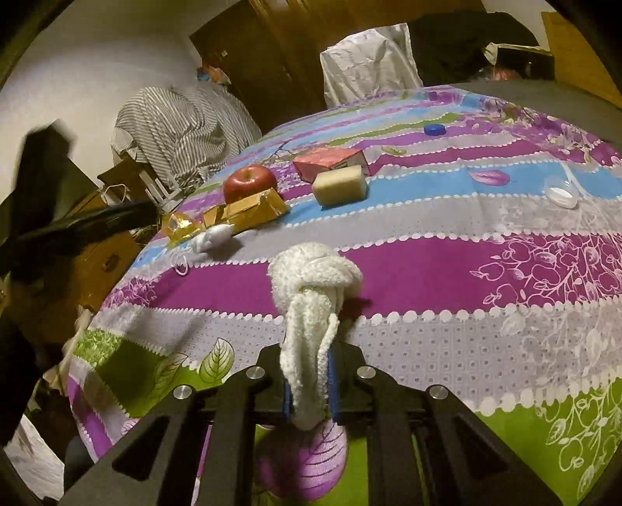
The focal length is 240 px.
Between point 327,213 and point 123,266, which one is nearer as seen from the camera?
point 327,213

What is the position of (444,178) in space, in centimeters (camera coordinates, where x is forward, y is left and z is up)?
(19.5, -13.0, 8.4)

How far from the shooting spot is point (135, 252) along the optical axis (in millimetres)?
920

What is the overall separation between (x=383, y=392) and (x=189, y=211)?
0.563m

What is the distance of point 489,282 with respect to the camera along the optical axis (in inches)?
3.95

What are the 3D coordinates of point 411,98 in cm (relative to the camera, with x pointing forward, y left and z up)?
(59.3, -33.3, 55.0)

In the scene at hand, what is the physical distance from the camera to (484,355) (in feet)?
0.250

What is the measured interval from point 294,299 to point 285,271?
1.8 centimetres

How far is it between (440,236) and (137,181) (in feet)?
5.722

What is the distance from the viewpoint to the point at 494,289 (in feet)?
0.314

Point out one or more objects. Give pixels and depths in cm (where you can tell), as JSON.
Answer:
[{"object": "striped garment", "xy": [175, 125], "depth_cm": 117.8}, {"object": "striped bedspread", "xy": [467, 273], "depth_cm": 11.2}, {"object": "knotted white cloth", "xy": [311, 288], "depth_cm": 10.9}, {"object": "clear lid", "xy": [562, 195]}, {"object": "blue bottle cap", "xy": [434, 129], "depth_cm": 29.9}, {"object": "dresser", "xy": [97, 253]}]

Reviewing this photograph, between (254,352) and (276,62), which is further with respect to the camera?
(276,62)

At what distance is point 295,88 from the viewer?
2005mm

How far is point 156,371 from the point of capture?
0.148 metres

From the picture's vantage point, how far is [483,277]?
105mm

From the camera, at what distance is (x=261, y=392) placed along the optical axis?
0.070 m

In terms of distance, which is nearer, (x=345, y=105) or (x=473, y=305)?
(x=473, y=305)

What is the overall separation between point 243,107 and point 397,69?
1.573 m
